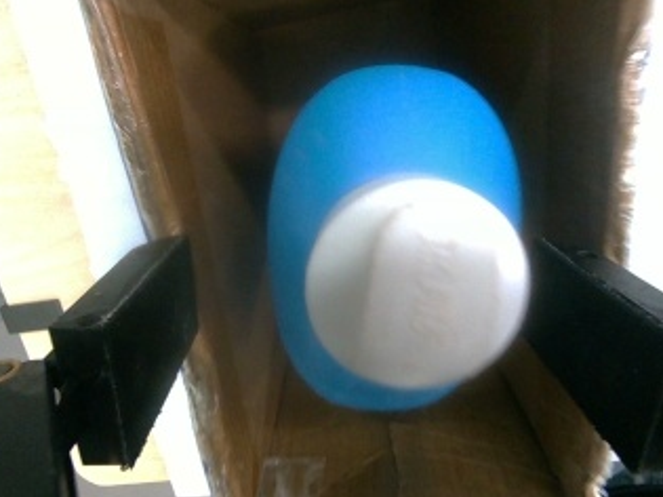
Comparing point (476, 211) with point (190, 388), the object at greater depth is point (190, 388).
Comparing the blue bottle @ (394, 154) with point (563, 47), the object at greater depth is point (563, 47).
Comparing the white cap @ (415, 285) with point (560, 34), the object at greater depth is point (560, 34).
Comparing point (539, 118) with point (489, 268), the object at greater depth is point (539, 118).
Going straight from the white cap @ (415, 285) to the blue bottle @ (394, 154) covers 25 mm.
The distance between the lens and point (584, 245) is 91 mm.
